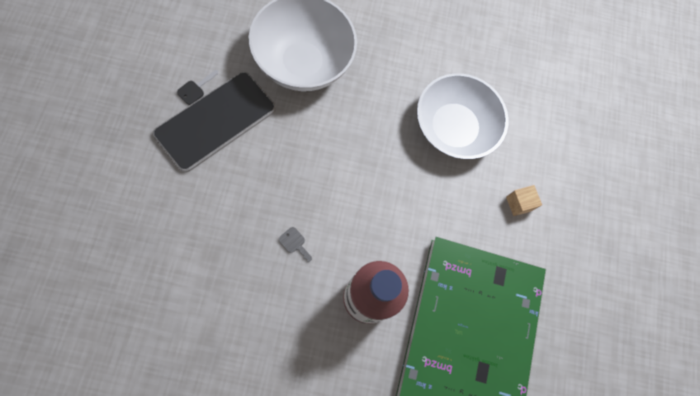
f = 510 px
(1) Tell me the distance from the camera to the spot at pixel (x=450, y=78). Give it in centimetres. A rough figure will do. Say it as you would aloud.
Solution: sixty-nine centimetres
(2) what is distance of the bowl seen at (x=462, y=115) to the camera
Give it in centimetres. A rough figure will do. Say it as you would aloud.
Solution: seventy centimetres
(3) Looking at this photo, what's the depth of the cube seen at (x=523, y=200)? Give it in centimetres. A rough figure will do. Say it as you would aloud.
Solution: sixty-five centimetres
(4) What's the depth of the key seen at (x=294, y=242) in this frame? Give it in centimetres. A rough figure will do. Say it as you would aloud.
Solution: sixty-three centimetres
